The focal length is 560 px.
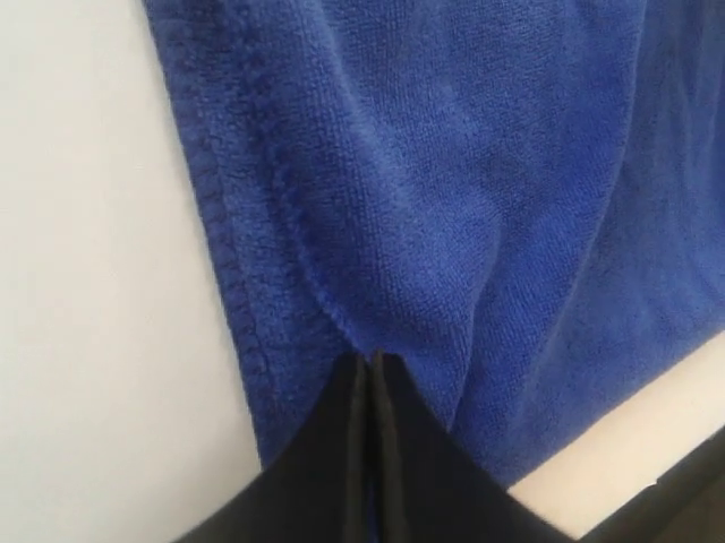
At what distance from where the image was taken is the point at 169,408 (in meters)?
0.116

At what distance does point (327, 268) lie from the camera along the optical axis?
0.128 metres

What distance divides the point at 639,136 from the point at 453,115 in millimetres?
89

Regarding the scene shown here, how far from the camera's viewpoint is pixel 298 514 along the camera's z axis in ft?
0.211

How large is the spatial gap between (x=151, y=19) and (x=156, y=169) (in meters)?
0.028

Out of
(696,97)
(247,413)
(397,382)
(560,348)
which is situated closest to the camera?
(397,382)

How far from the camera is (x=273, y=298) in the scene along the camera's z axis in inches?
4.87

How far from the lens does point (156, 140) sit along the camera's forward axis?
0.361 feet

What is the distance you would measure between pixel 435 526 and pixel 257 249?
0.241 feet

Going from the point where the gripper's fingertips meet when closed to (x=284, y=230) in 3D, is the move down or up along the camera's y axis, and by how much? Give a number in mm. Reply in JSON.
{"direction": "up", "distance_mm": 35}

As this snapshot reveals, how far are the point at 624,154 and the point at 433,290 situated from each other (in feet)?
0.340

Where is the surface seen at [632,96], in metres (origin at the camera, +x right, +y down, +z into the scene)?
(0.087, -0.048, 0.179)

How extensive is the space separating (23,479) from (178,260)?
0.156 ft

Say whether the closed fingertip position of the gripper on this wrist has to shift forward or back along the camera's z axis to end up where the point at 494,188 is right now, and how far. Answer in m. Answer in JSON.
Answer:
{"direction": "forward", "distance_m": 0.039}

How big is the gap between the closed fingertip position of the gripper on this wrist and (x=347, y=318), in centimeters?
1.9

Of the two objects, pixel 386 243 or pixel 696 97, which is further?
pixel 696 97

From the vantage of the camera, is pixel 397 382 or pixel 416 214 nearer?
pixel 397 382

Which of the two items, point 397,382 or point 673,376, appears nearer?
point 397,382

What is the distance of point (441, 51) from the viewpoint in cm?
14.4

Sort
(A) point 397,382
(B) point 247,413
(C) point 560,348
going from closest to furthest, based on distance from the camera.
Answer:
(A) point 397,382 < (B) point 247,413 < (C) point 560,348

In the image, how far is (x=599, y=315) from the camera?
18.9 cm

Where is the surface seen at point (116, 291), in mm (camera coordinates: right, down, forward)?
(-47, 9, 108)

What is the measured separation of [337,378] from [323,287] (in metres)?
0.031

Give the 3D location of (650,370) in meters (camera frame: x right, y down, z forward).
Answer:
(0.104, 0.045, 0.202)

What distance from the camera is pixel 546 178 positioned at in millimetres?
169

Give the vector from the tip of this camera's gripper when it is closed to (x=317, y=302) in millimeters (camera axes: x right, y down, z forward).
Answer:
(-12, -19, 10)

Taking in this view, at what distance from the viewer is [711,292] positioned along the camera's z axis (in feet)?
0.742
